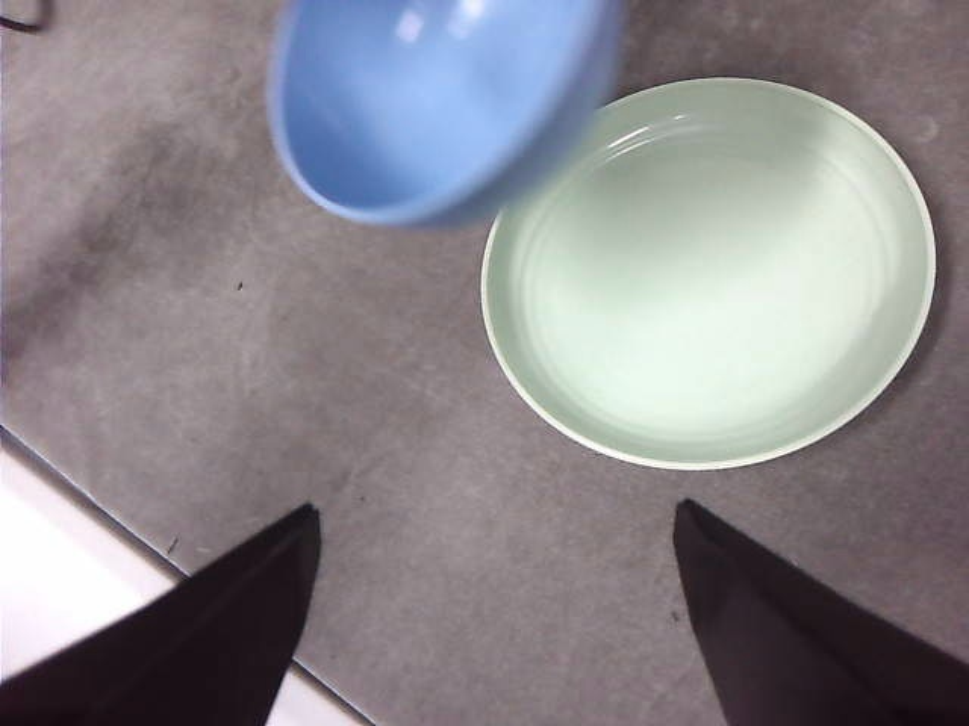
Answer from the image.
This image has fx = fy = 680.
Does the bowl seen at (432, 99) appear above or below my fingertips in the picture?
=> above
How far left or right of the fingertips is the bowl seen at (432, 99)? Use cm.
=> left 3.1
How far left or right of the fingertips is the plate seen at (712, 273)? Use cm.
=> right 10.5
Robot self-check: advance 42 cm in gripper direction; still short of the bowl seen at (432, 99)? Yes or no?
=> no
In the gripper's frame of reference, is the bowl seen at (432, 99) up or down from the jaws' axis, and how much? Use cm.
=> up 7.1
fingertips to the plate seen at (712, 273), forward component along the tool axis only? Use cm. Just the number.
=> 22.2
